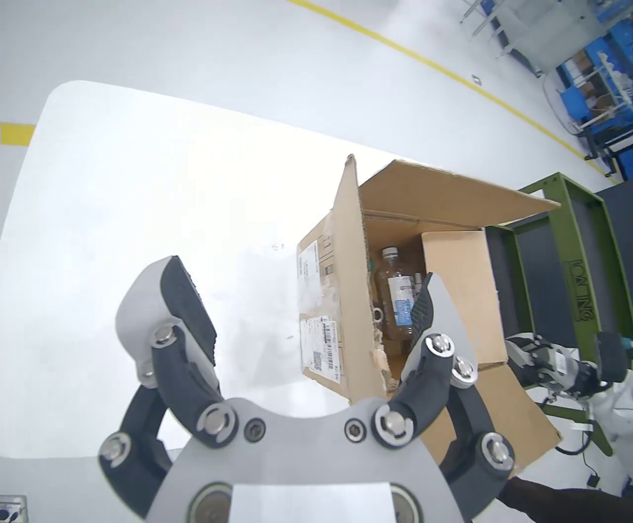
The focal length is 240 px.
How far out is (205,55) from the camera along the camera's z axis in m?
1.154

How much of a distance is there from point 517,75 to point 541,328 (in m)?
3.586

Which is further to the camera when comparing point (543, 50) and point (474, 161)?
point (543, 50)

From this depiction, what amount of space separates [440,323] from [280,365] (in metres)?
0.358

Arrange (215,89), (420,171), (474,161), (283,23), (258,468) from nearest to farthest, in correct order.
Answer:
(258,468), (420,171), (215,89), (283,23), (474,161)

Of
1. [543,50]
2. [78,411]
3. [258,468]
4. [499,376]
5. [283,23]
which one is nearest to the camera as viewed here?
[258,468]

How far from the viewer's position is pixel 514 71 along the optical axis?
2674 mm

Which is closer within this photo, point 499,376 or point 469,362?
point 469,362

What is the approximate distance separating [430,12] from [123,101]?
3399 mm

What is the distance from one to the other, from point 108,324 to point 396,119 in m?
1.920

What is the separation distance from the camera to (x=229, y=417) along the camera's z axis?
57 millimetres

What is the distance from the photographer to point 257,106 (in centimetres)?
120.8

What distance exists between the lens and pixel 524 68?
2861 mm

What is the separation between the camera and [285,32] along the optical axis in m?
1.396

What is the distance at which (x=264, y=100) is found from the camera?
4.039 feet

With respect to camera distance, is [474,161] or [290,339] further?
[474,161]

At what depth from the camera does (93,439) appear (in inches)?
11.27

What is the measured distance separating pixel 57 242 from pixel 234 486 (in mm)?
448

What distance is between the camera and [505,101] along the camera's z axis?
2.351m

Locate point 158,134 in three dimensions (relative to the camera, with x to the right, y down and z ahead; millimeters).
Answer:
(-263, -226, 399)

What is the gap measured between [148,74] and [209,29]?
0.479 metres

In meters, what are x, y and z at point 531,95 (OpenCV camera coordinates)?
(2.831, -2.128, 2.701)

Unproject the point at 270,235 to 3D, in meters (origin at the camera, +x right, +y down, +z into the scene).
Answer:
(-0.069, -0.054, 0.441)
